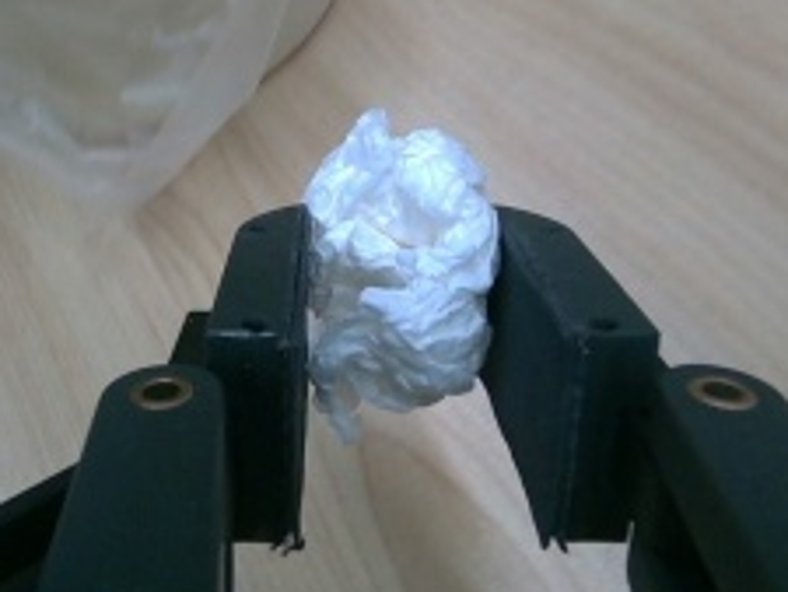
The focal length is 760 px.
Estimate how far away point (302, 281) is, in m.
0.09
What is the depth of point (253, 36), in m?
0.16
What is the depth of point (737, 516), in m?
0.06
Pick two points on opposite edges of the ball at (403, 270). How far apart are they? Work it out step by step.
True size ≈ 3.7 cm
Edges: (401, 137), (406, 407)
Size in the image = sqrt((406 - 401)^2 + (407 - 137)^2) = 270 px
